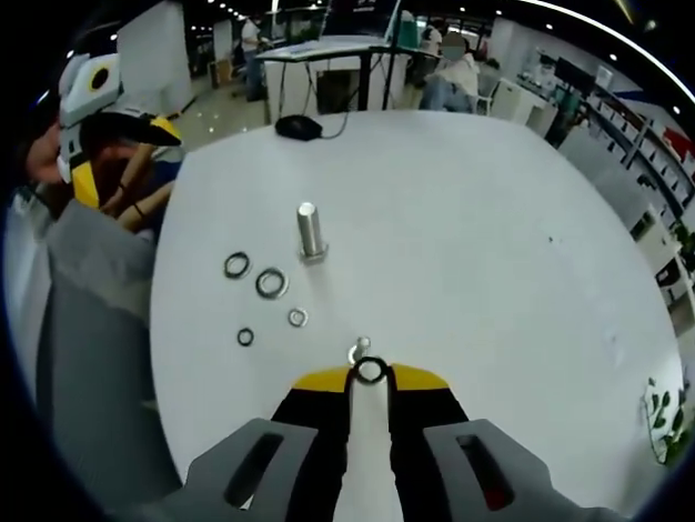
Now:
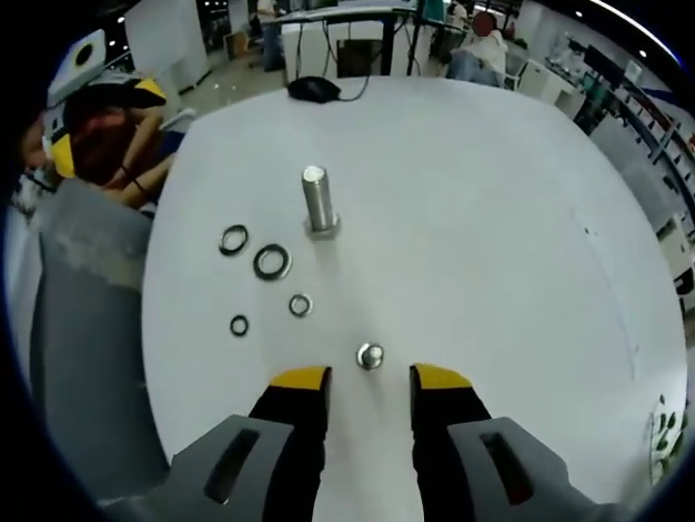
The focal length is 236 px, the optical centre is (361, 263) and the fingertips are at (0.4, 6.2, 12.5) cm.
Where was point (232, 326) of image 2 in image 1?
[239, 337]
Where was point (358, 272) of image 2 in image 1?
[344, 289]
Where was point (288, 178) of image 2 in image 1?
[280, 211]
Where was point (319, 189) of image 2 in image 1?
[311, 221]
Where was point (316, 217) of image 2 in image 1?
[309, 244]
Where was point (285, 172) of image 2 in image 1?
[278, 206]
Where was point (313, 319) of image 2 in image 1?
[309, 329]
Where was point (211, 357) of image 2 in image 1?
[219, 366]
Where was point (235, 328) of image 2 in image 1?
[242, 339]
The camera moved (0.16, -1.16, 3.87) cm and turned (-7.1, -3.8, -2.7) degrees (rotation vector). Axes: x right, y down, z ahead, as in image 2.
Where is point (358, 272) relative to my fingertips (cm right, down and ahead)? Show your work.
In image 1: (344, 289)
Lens distortion: small
Corrected for the turn = (344, 289) rotated by (7.1, 3.8, 2.7) degrees = (359, 259)
Parallax in y = 259 − 272 = -13 px
Pixels from centre = 259 − 263 = -4 px
Depth = (focal length × move down − pixels from centre × move ahead) / parallax = (236 × (-1.16) − (-4) × 3.87) / (-13) = (-273.76 − (-15.48)) / (-13) = -258.28 / (-13) = 19.9 cm
Right of the camera = (x − centre x) × depth / focal length = (358 − 361) × 19.9 / 236 = -0.3 cm
Down from the camera = (y − centre y) × depth / focal length = (272 − 263) × 19.9 / 236 = 0.8 cm
From the fingertips = (right, down, depth) − fingertips = (-0.3, 0.8, 19.9) − (0.4, 6.2, 12.5) = (-0.7, -5.4, 7.4) cm
If I closed now, would that point be between the fingertips? no
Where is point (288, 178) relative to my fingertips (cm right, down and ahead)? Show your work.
In image 1: (280, 211)
Lens distortion: too large to triangulate
Estimated depth ≈ 24.8 cm
Right of the camera ≈ -8.4 cm
Down from the camera ≈ -9.8 cm
From the fingertips = (right, down, depth) − fingertips = (-8.4, -9.8, 24.8) − (0.4, 6.2, 12.5) = (-8.8, -16.0, 12.3) cm
If I closed now, would that point be between the fingertips? no
